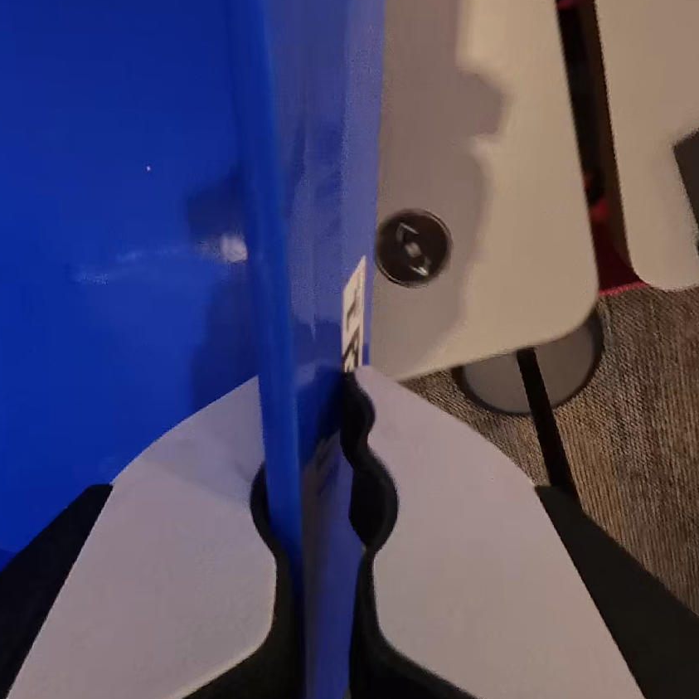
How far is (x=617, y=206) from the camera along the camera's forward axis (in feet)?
1.10

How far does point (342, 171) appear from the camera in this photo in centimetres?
11.4

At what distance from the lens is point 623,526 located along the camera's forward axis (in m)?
1.27

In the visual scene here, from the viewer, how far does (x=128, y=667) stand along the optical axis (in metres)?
0.07

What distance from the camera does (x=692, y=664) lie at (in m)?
0.07

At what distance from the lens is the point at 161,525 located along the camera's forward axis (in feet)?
0.28

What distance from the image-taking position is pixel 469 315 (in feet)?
1.06

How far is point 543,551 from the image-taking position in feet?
0.27
